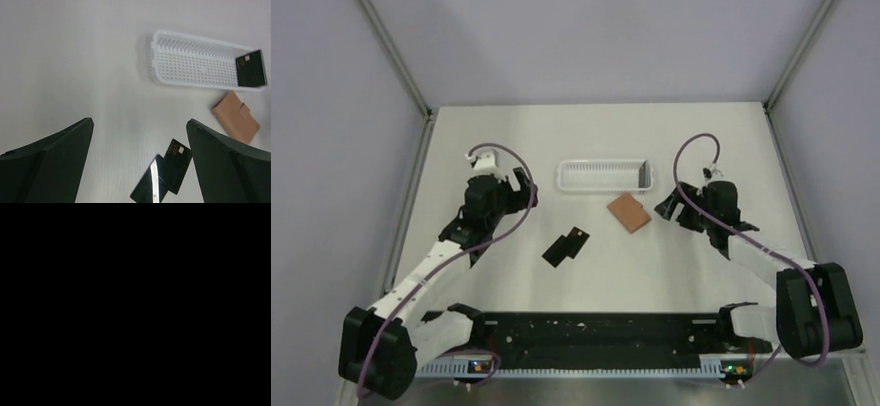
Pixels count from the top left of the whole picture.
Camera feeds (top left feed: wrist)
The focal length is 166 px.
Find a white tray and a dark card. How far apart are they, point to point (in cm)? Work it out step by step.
White tray: pixel (190, 63), depth ≈ 35.9 cm
Dark card: pixel (251, 69), depth ≈ 37.1 cm
Difference in the image plane ≈ 14.5 cm
Depth difference = 37.1 - 35.9 = 1.2 cm
Total distance = sqrt(difference in the image plane^2 + depth difference^2) = sqrt(14.5^2 + 1.2^2) = 14.5 cm
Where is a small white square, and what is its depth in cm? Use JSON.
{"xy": [183, 149], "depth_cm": 31.5}
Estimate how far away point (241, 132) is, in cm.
34.3
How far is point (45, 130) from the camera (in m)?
0.248
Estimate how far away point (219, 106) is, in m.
0.341
